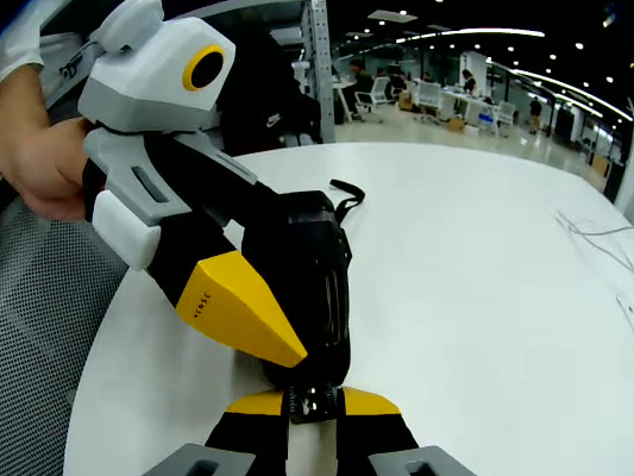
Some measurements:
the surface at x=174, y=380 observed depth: 5.0 inches.
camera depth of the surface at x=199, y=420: 4.2 inches.
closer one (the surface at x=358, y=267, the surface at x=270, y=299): The surface at x=270, y=299.
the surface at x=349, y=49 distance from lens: 161.2 inches.
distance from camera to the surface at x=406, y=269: 7.7 inches.
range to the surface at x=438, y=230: 9.3 inches.
